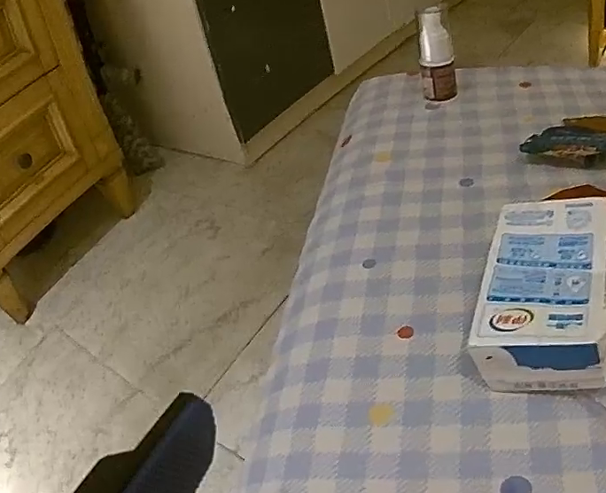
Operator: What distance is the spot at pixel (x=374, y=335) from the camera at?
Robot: approximately 312 mm
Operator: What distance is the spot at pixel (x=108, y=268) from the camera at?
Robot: approximately 1161 mm
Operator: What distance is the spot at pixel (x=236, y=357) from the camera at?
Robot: approximately 890 mm
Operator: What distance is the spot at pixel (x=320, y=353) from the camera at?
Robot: approximately 315 mm
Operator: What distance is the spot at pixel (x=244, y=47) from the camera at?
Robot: approximately 1172 mm
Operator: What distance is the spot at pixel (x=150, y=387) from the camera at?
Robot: approximately 889 mm
